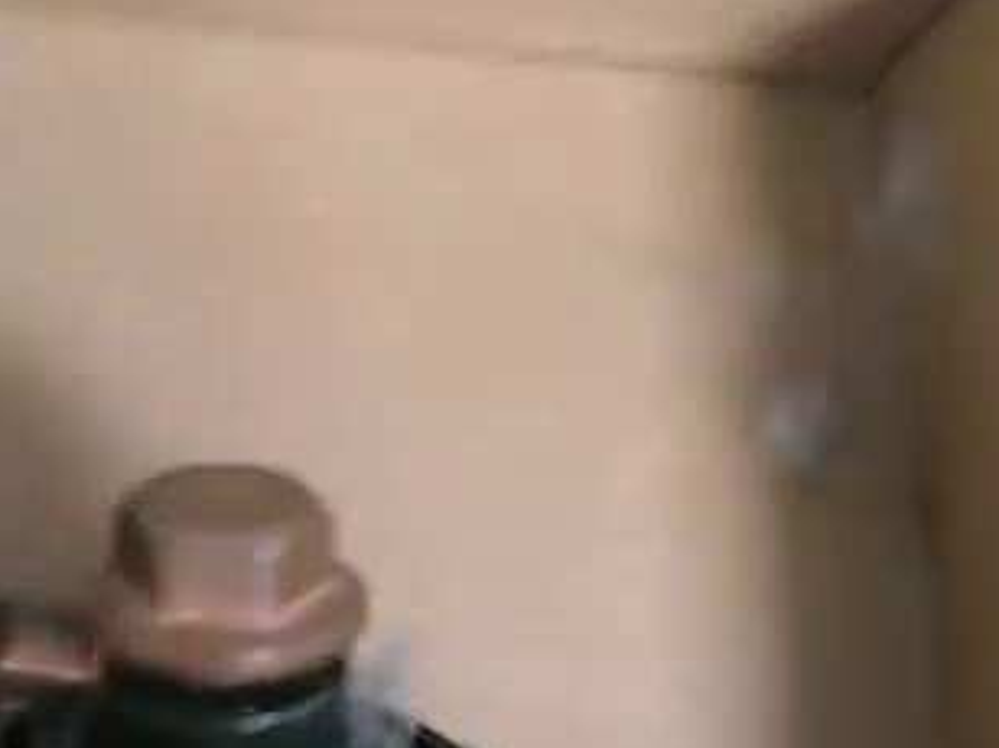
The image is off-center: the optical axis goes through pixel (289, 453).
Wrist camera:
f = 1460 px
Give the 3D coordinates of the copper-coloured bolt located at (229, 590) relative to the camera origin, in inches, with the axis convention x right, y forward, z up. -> (-0.2, 4.0, -0.4)
